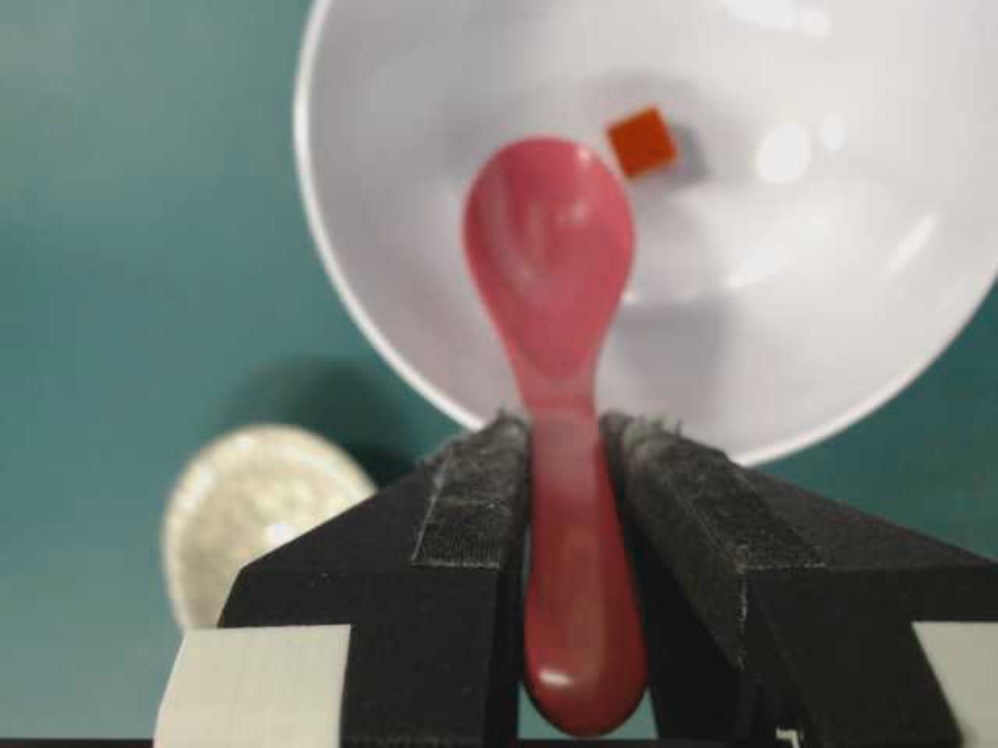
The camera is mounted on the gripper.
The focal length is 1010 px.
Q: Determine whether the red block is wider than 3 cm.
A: no
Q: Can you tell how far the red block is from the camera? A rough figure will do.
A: 26 cm
